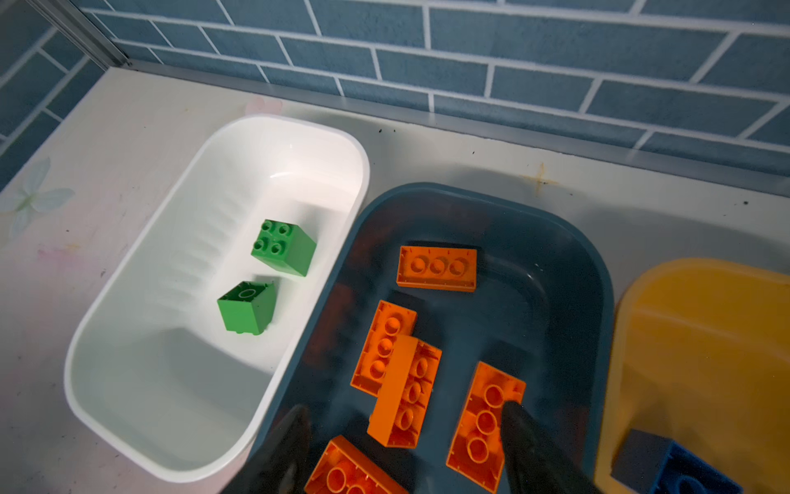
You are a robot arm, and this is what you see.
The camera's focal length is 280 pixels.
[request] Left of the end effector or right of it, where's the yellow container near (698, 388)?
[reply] Right
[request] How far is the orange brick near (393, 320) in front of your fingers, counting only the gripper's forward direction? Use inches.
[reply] Roughly 4.6 inches
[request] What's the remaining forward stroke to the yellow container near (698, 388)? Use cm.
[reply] Roughly 6.6 centimetres
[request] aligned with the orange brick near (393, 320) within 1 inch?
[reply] No
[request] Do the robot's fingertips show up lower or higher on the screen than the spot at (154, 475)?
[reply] Higher
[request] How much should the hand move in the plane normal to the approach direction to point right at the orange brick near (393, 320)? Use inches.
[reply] 0.2 inches left and 2.1 inches down
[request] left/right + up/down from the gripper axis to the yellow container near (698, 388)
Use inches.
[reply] 8.0 inches right and 2.8 inches down
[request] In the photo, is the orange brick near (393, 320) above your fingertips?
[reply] Yes
